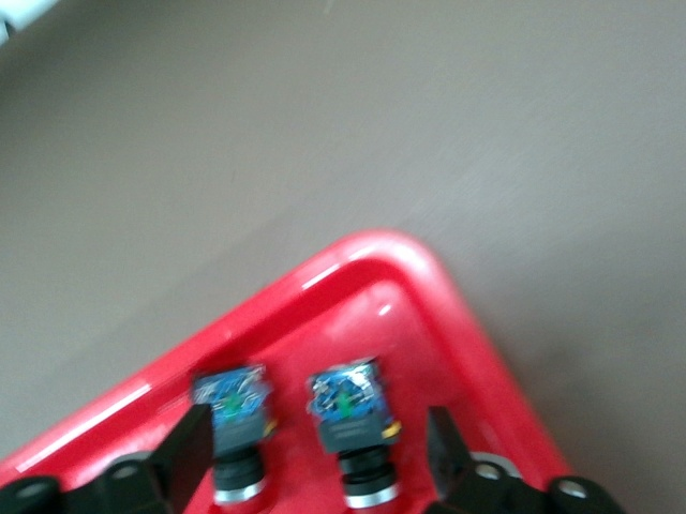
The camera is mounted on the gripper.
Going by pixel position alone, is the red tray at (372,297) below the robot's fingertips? No.
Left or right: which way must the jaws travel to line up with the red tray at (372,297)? Right.
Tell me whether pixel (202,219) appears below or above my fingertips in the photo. Above.
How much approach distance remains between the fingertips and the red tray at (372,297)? 6.0 centimeters.
